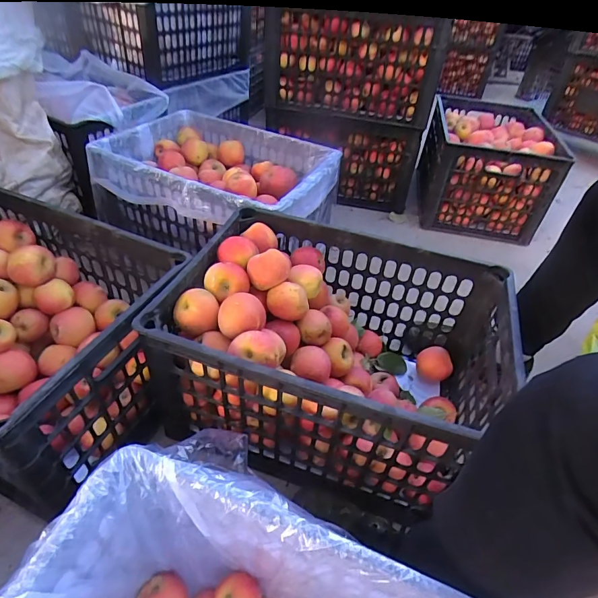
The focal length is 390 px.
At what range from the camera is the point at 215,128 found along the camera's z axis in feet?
3.663

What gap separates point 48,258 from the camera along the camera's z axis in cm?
68.2

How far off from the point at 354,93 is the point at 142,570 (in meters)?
1.167

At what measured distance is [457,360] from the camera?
75.4 centimetres

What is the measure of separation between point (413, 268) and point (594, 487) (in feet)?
1.592

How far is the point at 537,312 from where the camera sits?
698 mm

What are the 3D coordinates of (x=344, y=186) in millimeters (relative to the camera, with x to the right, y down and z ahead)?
(152, -377, 1314)

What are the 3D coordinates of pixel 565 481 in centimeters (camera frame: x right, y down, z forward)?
(16.8, 11.5, 24.8)

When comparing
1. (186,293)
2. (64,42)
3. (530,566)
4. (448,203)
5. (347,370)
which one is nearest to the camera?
(530,566)

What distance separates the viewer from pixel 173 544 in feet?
1.450

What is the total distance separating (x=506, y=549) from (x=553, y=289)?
19.98 inches

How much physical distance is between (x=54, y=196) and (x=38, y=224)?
291 mm

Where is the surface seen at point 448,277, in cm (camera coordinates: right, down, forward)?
(26.1, -3.7, 68.4)

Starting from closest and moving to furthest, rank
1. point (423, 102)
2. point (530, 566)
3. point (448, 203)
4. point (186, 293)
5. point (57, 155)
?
1. point (530, 566)
2. point (186, 293)
3. point (57, 155)
4. point (423, 102)
5. point (448, 203)

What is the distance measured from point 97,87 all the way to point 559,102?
1.729 metres

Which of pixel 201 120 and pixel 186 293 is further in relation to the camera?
pixel 201 120

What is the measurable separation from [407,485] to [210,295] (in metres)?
0.382

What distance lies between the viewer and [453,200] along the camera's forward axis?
1.201 meters

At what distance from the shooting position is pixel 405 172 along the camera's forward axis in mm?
1276

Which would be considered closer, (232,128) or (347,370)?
(347,370)

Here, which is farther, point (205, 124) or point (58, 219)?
point (205, 124)

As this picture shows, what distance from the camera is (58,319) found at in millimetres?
678

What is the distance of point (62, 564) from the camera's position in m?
0.320
